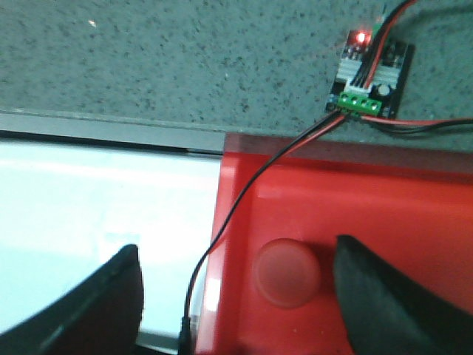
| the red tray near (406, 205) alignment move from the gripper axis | right: 12.2 cm, then down: 4.7 cm |
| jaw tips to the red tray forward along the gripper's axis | 14.4 cm |
